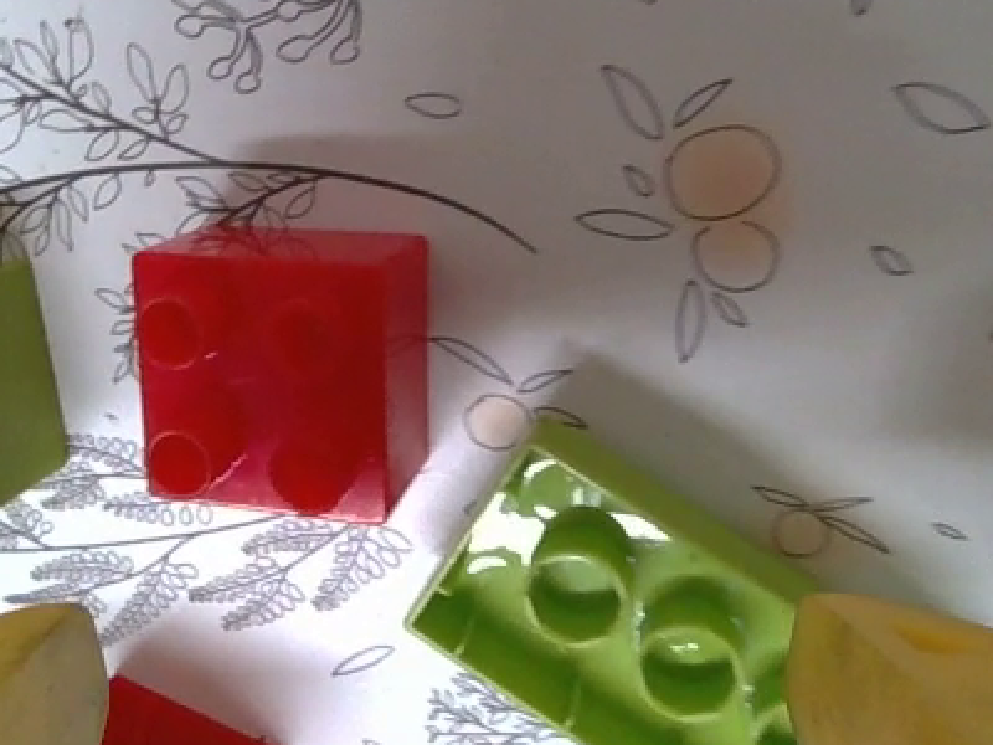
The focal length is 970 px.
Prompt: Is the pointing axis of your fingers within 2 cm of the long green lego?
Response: No.

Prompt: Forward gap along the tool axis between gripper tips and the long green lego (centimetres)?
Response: Approximately 2.2 cm.

